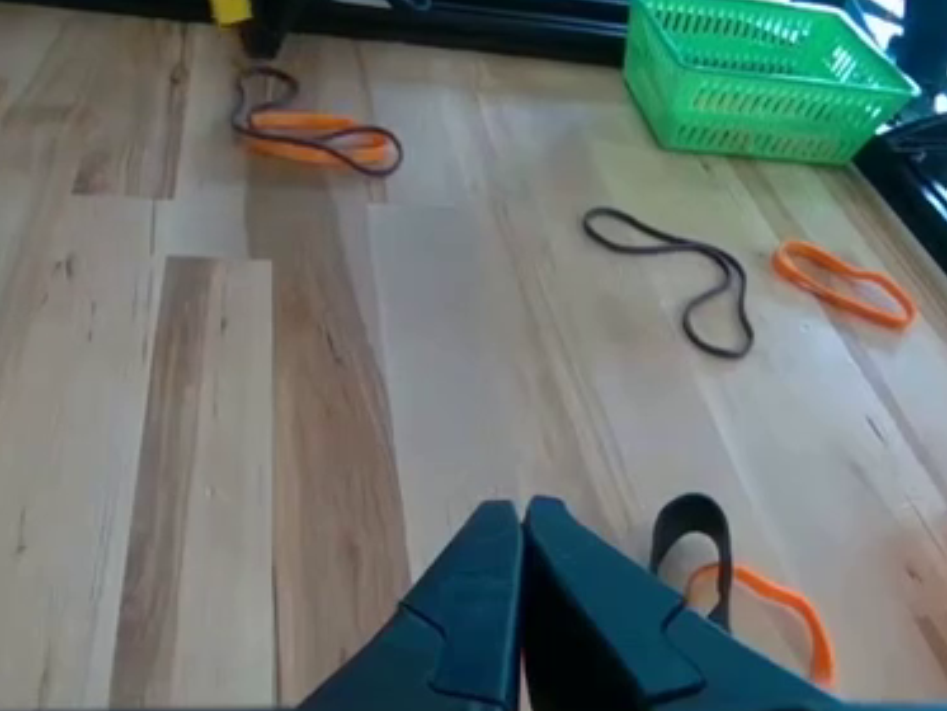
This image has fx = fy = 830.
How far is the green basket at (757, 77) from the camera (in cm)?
47.5
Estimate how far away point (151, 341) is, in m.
0.313
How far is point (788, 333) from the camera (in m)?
0.387
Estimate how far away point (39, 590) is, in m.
0.239
